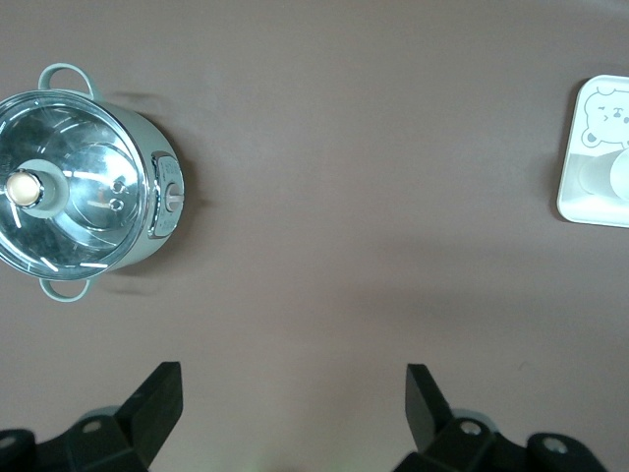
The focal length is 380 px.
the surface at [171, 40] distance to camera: 58 cm
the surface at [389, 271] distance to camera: 62 cm
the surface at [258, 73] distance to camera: 58 cm
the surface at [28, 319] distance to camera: 65 cm
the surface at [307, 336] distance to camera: 64 cm
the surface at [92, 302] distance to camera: 64 cm
